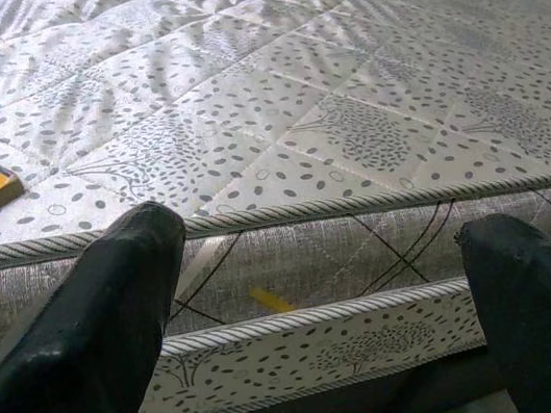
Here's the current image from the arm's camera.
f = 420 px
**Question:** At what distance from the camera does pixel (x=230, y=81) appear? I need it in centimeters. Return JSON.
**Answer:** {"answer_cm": 37.8}

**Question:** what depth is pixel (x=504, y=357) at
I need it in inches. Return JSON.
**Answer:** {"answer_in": 3.2}

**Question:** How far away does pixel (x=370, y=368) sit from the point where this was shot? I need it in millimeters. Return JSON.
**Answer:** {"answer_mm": 375}

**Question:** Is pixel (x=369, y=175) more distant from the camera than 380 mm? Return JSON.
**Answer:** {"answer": false}

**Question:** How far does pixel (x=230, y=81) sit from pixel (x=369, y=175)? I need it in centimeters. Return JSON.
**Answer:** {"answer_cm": 16.2}

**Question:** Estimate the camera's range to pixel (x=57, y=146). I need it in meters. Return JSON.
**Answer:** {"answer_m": 0.294}

